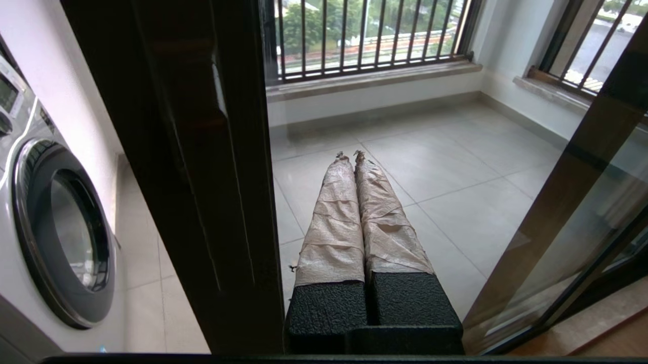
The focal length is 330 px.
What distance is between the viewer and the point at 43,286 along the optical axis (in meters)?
0.64

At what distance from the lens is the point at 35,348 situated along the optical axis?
2.066ft
